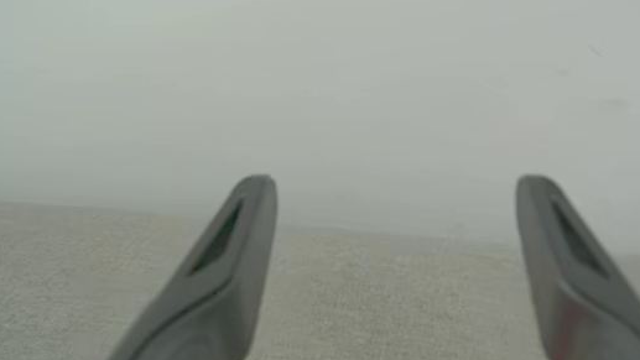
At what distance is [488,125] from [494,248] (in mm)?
165

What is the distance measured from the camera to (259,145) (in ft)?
2.166

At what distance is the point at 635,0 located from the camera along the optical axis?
20.00 inches

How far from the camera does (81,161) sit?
726mm

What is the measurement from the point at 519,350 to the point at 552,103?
299 millimetres

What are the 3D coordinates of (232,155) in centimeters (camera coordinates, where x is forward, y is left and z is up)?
(67.3, 9.4, 2.8)

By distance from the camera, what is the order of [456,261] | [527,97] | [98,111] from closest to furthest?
1. [456,261]
2. [527,97]
3. [98,111]

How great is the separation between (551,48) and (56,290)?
0.453 metres

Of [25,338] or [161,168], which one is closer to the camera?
[25,338]

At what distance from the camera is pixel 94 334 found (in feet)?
1.237

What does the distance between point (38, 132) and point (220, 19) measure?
0.270 metres

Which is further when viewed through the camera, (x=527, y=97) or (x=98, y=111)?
(x=98, y=111)

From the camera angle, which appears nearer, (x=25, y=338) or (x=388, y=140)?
(x=25, y=338)

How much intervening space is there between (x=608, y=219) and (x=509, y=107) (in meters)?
0.161

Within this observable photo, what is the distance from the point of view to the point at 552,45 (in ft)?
1.780

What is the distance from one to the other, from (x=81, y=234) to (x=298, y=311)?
20.9 cm

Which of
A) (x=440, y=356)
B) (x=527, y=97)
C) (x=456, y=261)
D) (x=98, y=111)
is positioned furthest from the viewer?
(x=98, y=111)

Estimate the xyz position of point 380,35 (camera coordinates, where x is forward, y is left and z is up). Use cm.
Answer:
(57.9, -5.8, 14.0)

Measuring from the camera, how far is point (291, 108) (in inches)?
24.90

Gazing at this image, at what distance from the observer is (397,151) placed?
0.624m

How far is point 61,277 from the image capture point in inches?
17.17

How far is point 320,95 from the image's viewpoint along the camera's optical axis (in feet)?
2.034

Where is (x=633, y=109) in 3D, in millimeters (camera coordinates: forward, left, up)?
(549, -299, 68)
